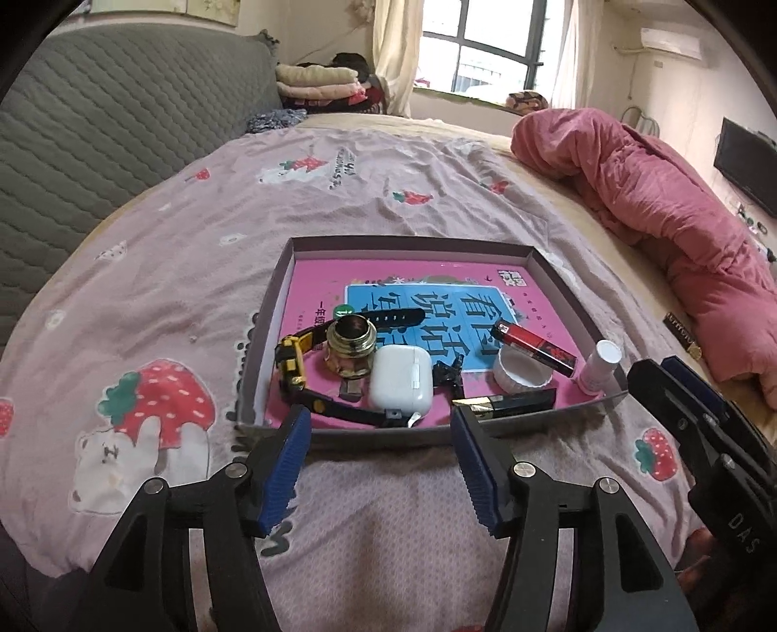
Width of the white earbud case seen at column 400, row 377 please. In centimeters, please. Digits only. 4.2
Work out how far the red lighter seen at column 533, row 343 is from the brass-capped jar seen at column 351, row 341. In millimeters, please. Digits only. 145
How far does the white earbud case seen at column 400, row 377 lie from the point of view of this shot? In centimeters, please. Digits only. 20.2
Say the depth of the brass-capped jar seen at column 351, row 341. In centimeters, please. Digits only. 20.7
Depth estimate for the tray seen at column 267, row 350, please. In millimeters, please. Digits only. 223
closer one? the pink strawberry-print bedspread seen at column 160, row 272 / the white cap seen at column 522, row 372 white cap
